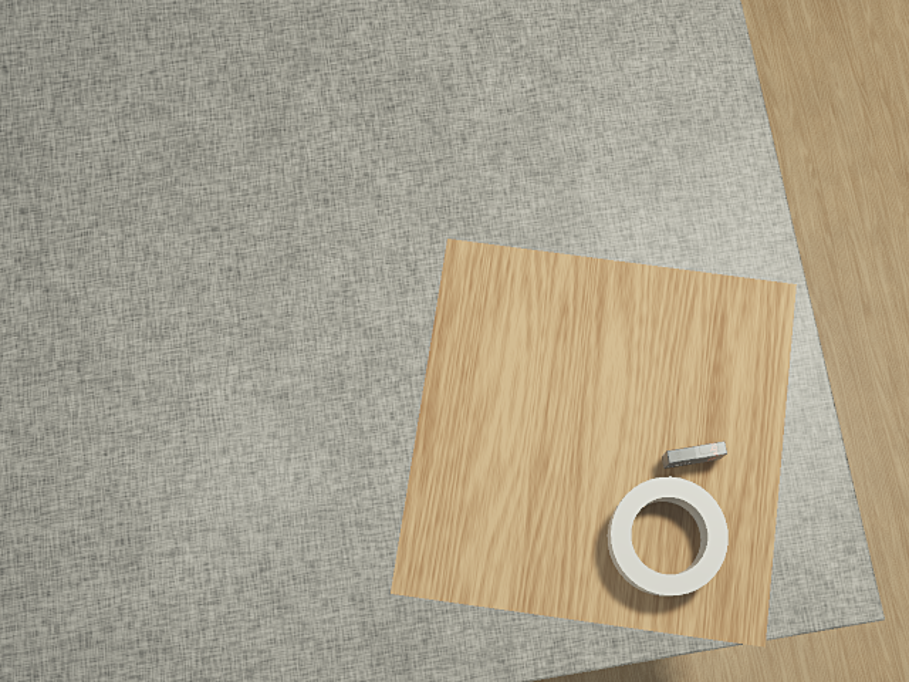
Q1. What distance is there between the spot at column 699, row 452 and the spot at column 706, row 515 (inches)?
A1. 2.5

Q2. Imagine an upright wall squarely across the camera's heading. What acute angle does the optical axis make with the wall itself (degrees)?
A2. 14

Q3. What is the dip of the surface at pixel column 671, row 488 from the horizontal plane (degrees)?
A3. 0

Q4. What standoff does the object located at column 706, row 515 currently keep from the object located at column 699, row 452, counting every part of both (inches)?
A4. 0.5

